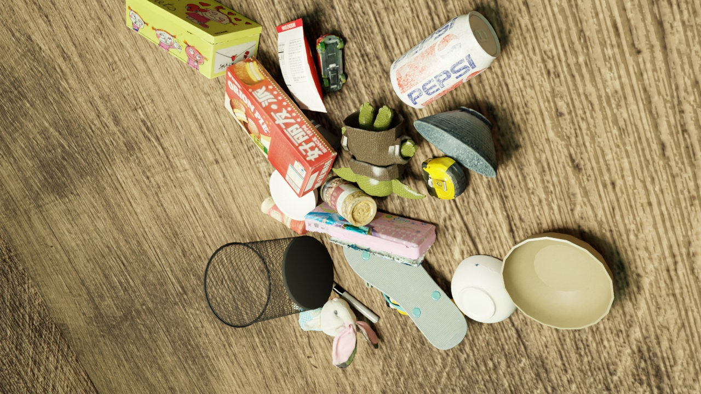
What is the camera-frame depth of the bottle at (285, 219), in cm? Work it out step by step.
Opposite edges: (262, 201), (306, 233)
Physical span parallel to the image plane ≈ 10.9 cm
Span in the image = √((306 − 262)² + (233 − 201)²) = 54 px
Focal length ≈ 500 px
Depth = focal length × physical span ÷ span in the image = 500 × 10.9 ÷ 54 = 100.9 cm
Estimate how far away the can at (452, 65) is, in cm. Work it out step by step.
Opposite edges: (394, 91), (493, 28)
Physical span parallel to the image plane ≈ 15.9 cm
Span in the image = √((493 − 394)² + (91 − 28)²) = 117 px
Depth = focal length × physical span ÷ span in the image = 500 × 15.9 ÷ 117 = 67.9 cm
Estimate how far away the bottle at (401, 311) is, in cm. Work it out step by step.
Opposite edges: (385, 302), (456, 307)
Physical span parallel to the image plane ≈ 12.8 cm
Span in the image = √((456 − 385)² + (307 − 302)²) = 71 px
Depth = focal length × physical span ÷ span in the image = 500 × 12.8 ÷ 71 = 90.1 cm
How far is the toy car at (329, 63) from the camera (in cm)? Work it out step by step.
Opposite edges: (329, 34), (333, 91)
Physical span parallel to the image plane ≈ 9.2 cm
Span in the image = √((333 − 329)² + (91 − 34)²) = 57 px
Depth = focal length × physical span ÷ span in the image = 500 × 9.2 ÷ 57 = 80.7 cm
